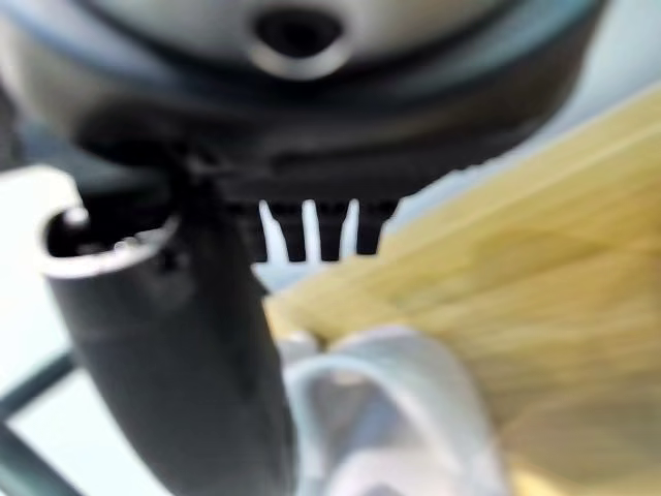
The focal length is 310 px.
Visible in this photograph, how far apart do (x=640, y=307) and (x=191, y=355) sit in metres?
0.187

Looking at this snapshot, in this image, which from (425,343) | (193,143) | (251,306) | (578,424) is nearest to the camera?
(193,143)

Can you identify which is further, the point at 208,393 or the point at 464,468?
the point at 464,468

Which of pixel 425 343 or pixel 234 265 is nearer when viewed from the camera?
pixel 234 265

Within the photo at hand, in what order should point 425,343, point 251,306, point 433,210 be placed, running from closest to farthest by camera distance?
point 251,306 < point 425,343 < point 433,210

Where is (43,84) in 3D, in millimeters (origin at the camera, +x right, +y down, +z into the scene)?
(-39, -24, 42)

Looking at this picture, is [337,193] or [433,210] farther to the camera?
[433,210]

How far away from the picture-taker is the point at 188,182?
6.0cm

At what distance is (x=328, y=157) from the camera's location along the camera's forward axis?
0.056m

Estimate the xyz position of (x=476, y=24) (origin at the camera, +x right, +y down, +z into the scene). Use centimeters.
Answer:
(2.0, -3.1, 4.1)

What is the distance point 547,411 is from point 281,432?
0.122 meters

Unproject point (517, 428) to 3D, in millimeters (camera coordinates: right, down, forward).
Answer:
(85, 76, 138)

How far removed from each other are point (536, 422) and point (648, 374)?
0.150ft

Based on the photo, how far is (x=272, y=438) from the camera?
0.257 ft

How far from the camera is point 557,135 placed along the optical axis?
200 millimetres

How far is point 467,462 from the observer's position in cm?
13.0

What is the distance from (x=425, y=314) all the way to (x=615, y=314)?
12.8cm

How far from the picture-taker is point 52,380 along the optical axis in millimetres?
226

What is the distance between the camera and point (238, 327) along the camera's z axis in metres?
0.068

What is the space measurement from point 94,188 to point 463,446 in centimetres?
15.9

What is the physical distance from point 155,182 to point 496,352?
192 mm

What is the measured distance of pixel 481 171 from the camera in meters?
0.215

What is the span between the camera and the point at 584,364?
139 millimetres
